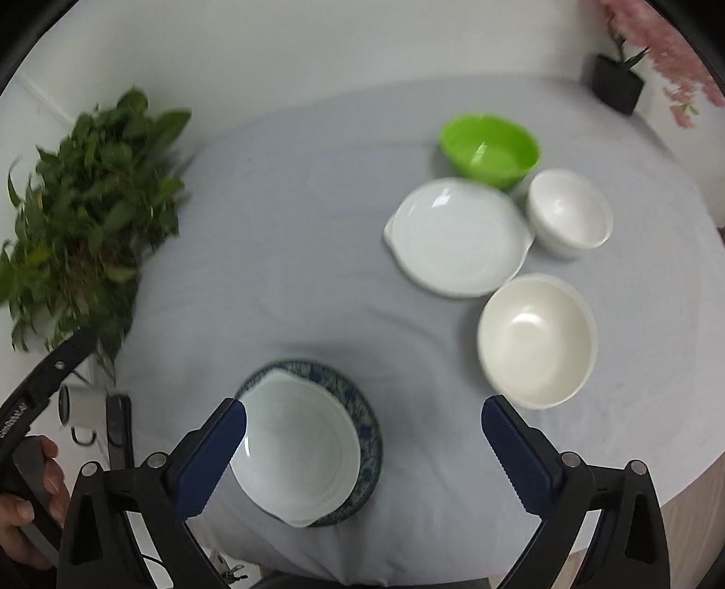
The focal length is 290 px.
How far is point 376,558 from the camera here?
173 millimetres

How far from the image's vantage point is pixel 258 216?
1.152 ft

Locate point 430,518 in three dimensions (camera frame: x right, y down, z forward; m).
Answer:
(0.058, 0.186, 0.179)

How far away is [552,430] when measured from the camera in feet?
0.587

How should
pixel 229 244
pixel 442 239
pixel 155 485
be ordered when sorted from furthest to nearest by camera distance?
pixel 229 244 > pixel 442 239 > pixel 155 485

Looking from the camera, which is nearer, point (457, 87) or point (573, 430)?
point (573, 430)

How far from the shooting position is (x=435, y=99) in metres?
0.359

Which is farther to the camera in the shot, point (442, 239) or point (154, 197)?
point (154, 197)

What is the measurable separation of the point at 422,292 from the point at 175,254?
38.4cm

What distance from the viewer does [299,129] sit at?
411mm

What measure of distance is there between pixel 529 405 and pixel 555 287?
0.111 m

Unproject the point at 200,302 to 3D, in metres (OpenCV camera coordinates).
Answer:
(-0.210, 0.008, 0.328)

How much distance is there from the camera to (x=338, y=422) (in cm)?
23.0

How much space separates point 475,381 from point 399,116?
1.198 feet

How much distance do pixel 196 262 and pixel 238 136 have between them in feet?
0.983

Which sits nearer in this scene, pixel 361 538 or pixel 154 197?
pixel 361 538

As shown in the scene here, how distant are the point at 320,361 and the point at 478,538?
221 millimetres

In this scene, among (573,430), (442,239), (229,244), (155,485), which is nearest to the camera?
(155,485)

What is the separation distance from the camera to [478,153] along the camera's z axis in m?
0.295

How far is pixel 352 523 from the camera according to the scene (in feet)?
0.628

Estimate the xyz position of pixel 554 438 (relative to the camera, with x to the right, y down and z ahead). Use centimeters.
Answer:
(16.2, 11.7, 17.6)

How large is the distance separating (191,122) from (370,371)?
64.1 centimetres

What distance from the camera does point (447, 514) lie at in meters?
0.176
